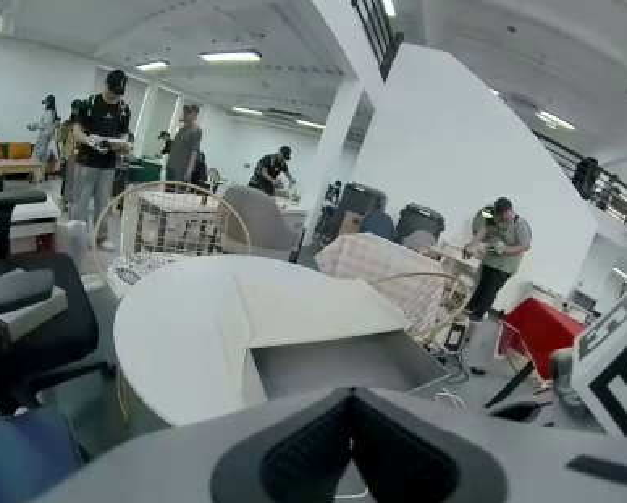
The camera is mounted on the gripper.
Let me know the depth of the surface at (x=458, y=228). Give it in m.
3.217 metres.
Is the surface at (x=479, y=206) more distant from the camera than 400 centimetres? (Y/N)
N.
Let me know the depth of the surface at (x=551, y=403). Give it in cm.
10.4 centimetres.
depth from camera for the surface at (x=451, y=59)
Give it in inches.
115.6 inches.
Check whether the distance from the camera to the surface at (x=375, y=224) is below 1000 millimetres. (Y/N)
N.
